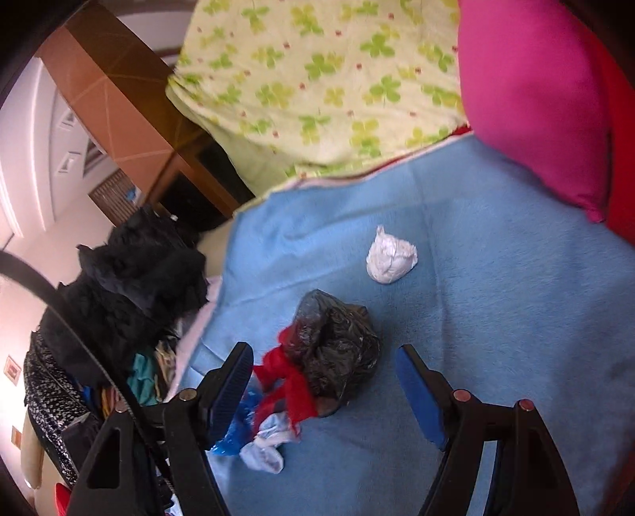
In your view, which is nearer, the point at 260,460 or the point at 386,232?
the point at 260,460

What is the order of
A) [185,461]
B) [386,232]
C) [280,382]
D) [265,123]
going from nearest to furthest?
1. [185,461]
2. [280,382]
3. [386,232]
4. [265,123]

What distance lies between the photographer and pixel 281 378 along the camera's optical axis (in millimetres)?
269

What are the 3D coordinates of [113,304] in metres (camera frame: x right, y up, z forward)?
(-0.661, -0.078, 0.563)

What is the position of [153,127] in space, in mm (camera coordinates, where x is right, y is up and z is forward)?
(-641, 583, 627)

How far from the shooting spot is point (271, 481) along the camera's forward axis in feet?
0.623

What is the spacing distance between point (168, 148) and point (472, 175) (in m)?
0.973

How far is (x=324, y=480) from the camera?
16.4 centimetres

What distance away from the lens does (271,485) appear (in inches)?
7.30

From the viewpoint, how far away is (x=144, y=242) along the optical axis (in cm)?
72.6

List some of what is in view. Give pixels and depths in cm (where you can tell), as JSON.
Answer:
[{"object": "red bag", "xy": [290, 381]}, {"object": "black bag", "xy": [337, 349], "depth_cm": 18.8}]

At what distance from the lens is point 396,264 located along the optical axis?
23.7cm

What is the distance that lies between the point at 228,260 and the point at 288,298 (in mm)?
309

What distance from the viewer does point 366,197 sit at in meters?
0.462

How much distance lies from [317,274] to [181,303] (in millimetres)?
470

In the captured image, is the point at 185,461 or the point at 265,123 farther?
the point at 265,123

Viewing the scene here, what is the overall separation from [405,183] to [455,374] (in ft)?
1.154

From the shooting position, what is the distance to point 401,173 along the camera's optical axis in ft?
1.440
